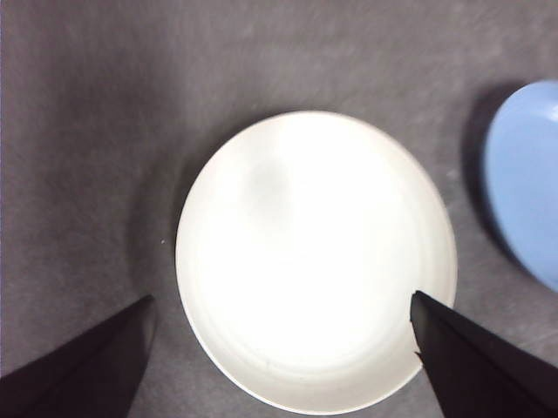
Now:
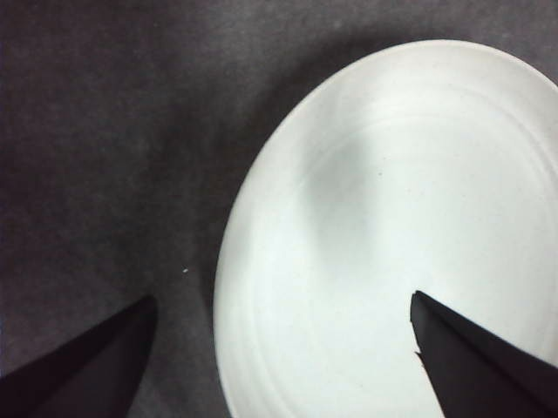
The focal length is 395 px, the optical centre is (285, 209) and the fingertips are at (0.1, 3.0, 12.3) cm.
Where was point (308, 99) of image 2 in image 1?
[239, 135]
